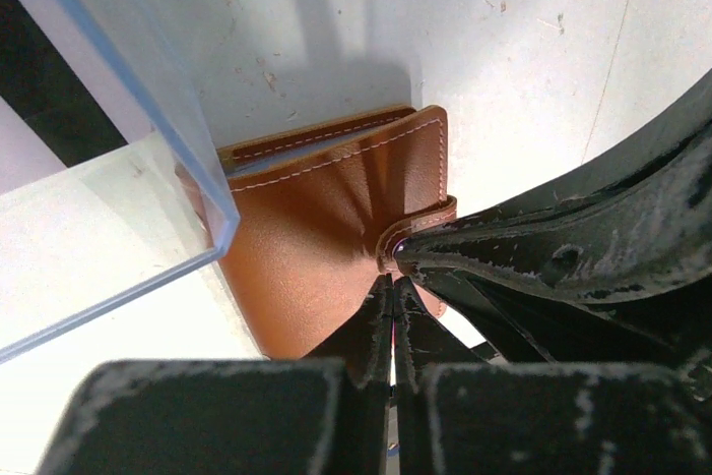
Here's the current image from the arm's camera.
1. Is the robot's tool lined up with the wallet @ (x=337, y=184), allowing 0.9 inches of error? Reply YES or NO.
NO
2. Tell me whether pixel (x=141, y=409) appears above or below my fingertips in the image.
below
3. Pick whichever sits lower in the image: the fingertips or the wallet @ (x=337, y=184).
the fingertips
